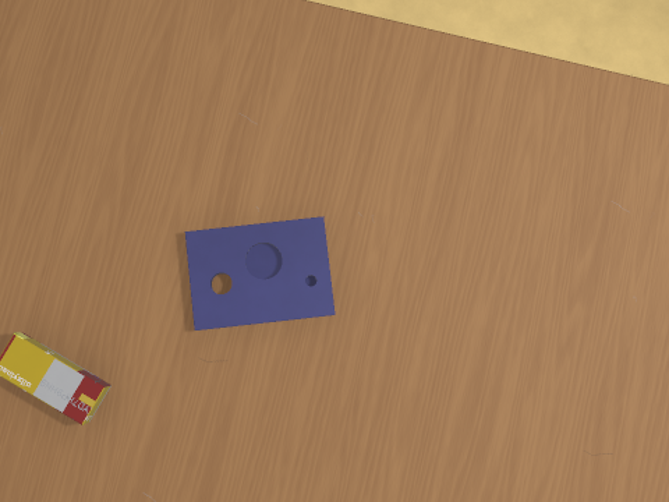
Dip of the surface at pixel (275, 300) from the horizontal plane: 0°
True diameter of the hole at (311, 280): 10mm
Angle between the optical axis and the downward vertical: 7°
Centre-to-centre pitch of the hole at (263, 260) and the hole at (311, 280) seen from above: 45mm
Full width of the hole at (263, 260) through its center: 33mm
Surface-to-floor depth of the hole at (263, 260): 7mm
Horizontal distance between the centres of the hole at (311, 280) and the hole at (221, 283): 79mm
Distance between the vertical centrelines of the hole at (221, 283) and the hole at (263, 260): 43mm
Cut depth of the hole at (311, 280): 9mm
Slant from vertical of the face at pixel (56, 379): 90°
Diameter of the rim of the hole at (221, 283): 19mm
